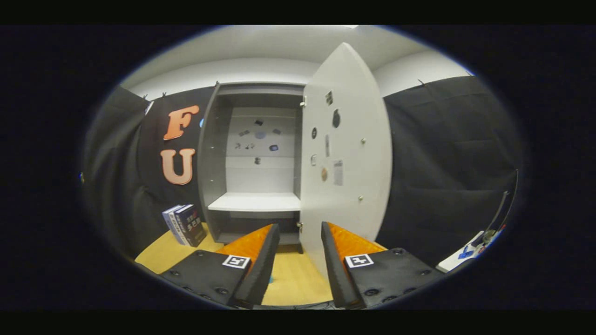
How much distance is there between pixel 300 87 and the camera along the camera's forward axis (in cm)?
60.1

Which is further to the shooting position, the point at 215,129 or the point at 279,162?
the point at 279,162

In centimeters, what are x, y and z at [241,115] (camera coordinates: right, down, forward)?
(-32.4, -36.3, 73.5)

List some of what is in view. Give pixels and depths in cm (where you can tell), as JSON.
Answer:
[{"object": "cabinet", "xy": [253, 158], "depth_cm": 77.5}, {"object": "wooden table", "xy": [293, 279]}, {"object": "white shelf", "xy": [255, 202], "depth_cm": 62.4}]

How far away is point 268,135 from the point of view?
2.575 feet

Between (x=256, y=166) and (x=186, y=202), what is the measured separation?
1.844ft

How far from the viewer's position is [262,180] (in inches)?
31.34

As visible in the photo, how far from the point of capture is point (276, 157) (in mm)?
805

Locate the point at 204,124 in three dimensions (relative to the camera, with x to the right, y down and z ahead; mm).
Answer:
(-359, -210, 459)

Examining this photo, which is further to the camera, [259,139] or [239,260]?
[259,139]

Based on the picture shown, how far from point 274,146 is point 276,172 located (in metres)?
0.161

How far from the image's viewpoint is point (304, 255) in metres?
0.607

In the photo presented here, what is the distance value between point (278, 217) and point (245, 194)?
264 millimetres

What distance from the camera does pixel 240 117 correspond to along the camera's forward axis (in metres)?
0.736

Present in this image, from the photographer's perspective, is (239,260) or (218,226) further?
(218,226)

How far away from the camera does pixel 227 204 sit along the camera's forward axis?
55.9 cm

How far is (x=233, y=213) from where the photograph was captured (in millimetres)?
790

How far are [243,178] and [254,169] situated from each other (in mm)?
79
